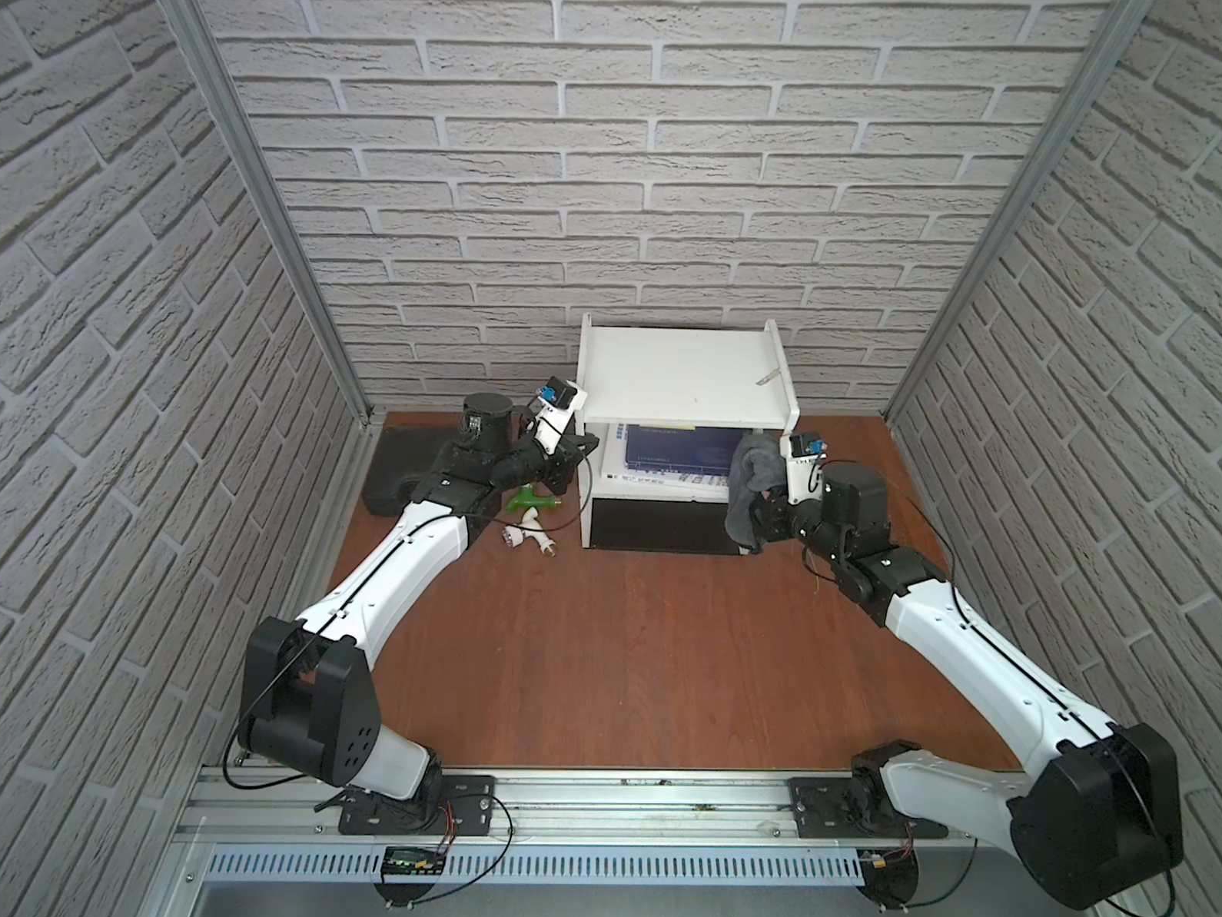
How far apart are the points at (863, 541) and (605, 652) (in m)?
0.454
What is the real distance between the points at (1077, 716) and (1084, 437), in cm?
51.1
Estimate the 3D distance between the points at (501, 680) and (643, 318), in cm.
70.7
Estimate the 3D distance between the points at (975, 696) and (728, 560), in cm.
52.3
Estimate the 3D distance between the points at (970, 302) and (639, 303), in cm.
60.1
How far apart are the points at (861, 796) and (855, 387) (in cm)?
82.9
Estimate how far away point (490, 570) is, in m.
0.985
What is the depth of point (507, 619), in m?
0.929
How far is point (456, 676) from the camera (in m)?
0.879
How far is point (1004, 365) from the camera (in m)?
0.933
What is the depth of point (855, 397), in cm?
122.7
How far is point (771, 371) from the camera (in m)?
0.806
